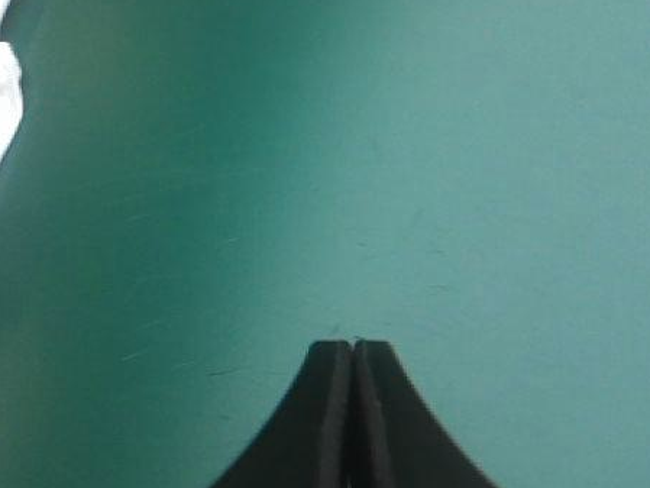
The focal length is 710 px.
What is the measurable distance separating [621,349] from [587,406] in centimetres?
3.7

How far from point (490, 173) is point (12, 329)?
29.4cm

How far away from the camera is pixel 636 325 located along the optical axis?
400 mm

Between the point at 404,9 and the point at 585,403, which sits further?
the point at 404,9

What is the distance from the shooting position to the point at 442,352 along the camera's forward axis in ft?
1.326

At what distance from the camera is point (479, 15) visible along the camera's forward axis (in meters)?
0.458

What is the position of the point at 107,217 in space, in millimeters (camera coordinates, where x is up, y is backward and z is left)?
(16, -438, 131)

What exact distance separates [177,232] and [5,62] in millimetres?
168

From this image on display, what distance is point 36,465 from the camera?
400 millimetres

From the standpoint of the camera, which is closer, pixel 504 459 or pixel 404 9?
pixel 504 459

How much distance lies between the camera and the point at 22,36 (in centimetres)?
47.8

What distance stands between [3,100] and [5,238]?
0.093 metres

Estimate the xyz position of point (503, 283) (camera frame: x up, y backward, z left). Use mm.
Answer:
(-22, -412, -103)

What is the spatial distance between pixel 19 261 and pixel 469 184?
27.3 cm

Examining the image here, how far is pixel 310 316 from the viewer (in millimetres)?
412

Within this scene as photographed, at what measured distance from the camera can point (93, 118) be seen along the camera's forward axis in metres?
0.458

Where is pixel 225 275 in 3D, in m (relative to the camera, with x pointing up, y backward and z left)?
(-0.019, -0.423, 0.059)

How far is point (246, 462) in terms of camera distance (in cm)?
8.3

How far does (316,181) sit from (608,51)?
20.2cm

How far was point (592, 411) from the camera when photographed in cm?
39.0
